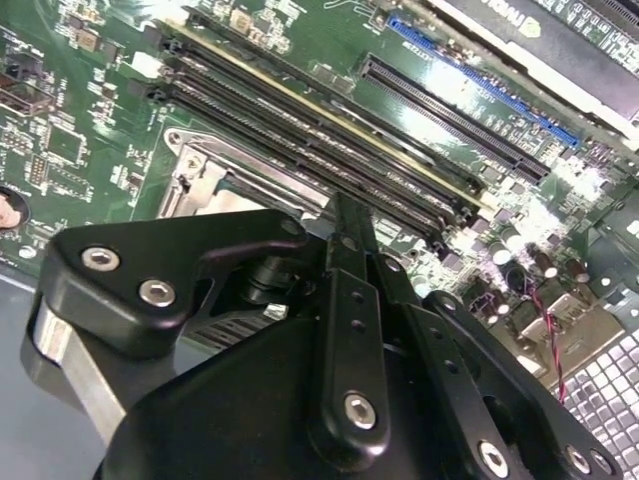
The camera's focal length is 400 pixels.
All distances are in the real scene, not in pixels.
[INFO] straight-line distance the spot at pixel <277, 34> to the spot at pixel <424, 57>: 5.9cm.
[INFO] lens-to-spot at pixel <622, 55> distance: 15.0cm.
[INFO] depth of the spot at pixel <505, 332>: 21.0cm.
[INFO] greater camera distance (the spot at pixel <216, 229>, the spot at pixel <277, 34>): The spot at pixel <277, 34>.
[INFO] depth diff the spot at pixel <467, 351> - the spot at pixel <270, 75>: -5.5cm.
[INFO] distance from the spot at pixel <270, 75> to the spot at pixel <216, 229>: 9.1cm.
